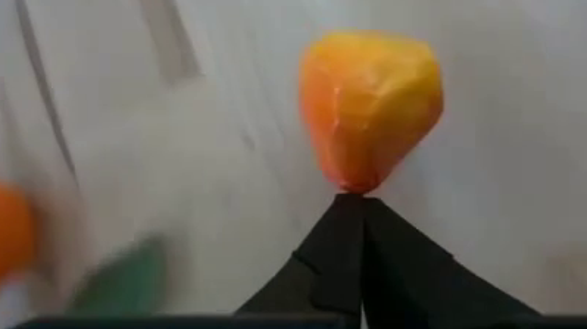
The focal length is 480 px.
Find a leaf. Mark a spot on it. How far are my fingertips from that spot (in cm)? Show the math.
Where the fingertips would meet: pixel (358, 216), depth ~ 11.0 cm
Leaf: pixel (122, 290), depth ~ 12.3 cm
Forward = object depth - fingertip depth = 12.3 - 11.0 = 1.3 cm
Right of the fingertips ~ -6.0 cm
Down from the fingertips ~ 2.2 cm
Straight-line distance = sqrt(forward**2 + right**2 + down**2) = sqrt(1.3**2 + (-6.0)**2 + 2.2**2) = 6.5 cm
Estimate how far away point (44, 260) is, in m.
0.128
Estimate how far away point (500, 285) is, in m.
0.116
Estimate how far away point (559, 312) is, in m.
0.114
